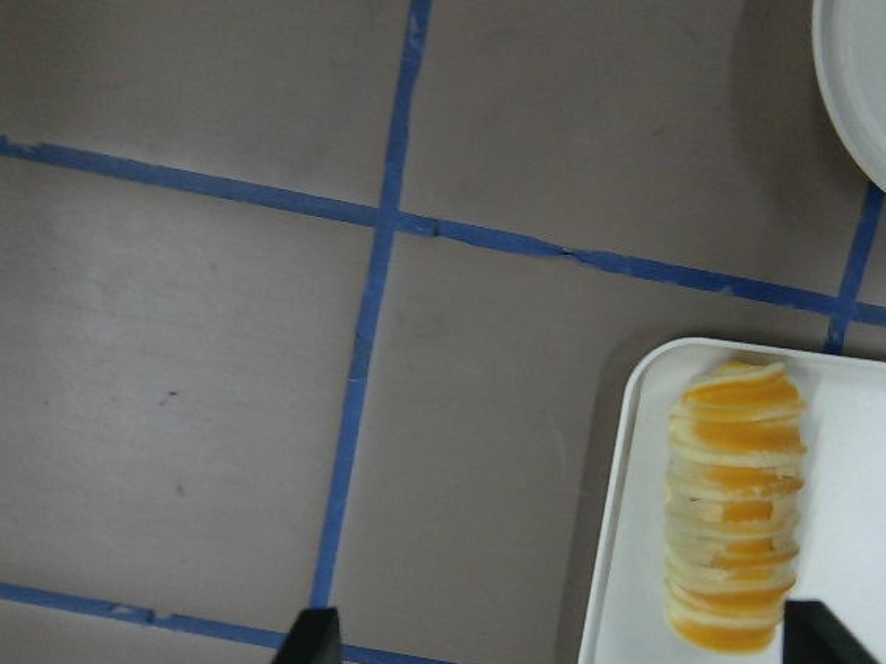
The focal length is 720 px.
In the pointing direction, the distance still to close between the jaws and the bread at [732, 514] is 19 centimetres.
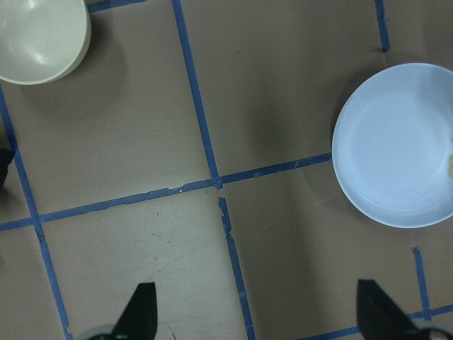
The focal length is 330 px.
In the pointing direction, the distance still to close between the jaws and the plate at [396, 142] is 27 centimetres.
